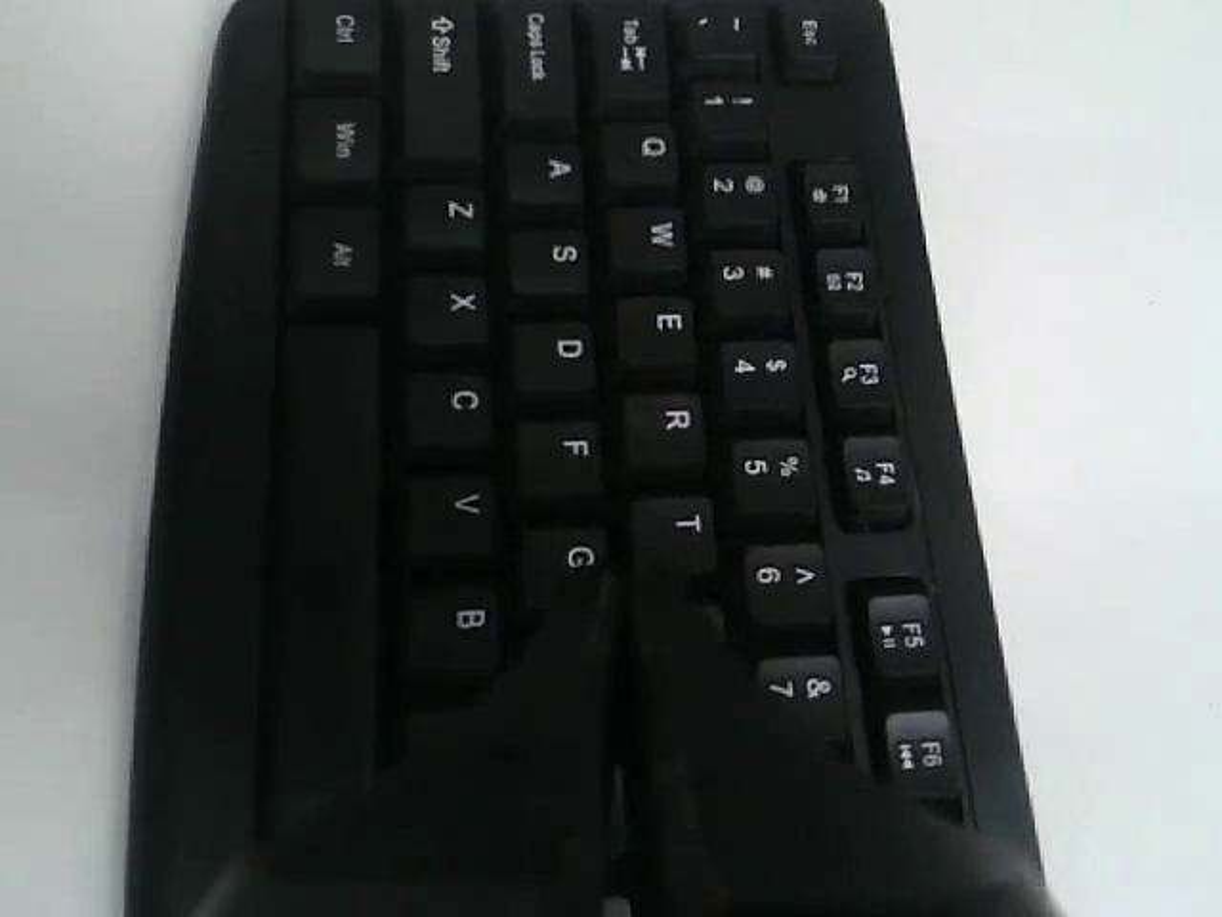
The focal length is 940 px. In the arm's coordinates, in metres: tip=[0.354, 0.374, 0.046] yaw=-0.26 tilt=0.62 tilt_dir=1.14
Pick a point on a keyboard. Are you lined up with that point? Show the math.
Keyboard: pixel (558, 291)
Where the gripper would land if it went straight down: (589, 679)
Gap right in the image ≈ -0.007 m
Gap up in the image ≈ 0.069 m
Image right, in the arm's axes = (cos(yaw), sin(yaw)) = (cos(-0.26), sin(-0.26)) = (0.966, -0.257)
Image up, in the arm's axes = (-sin(yaw), cos(yaw)) = (0.257, 0.966)
Move = gap right × image right + gap up × image up = -0.007 × (0.966, -0.257) + 0.069 × (0.257, 0.966) = (0.011, 0.068) m
Target = tip + move = (0.354, 0.374) + (0.011, 0.068) = (0.365, 0.442) m
Length of the move = √(0.011² + 0.068²) = 0.069 m
Lined up (within 0.02 m)? 0.069 ≥ 0.02, so no
